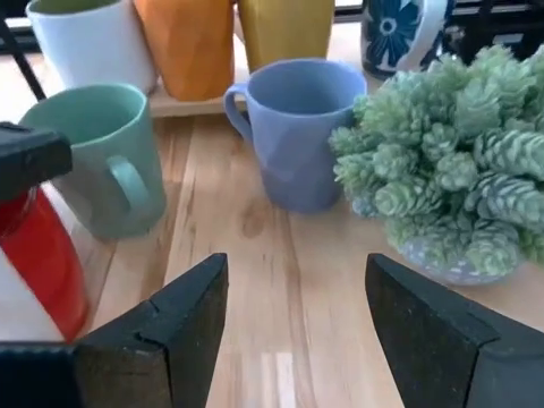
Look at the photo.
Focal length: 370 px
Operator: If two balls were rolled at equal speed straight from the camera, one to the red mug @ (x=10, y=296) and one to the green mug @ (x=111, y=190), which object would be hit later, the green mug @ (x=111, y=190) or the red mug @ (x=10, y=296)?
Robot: The green mug
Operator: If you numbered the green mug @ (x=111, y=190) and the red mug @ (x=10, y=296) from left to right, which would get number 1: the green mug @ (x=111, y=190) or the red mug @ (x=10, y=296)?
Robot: The red mug
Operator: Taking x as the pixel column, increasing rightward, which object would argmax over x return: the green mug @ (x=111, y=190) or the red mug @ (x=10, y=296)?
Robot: The green mug
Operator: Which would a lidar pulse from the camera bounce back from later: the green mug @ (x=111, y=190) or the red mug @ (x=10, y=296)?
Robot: The green mug
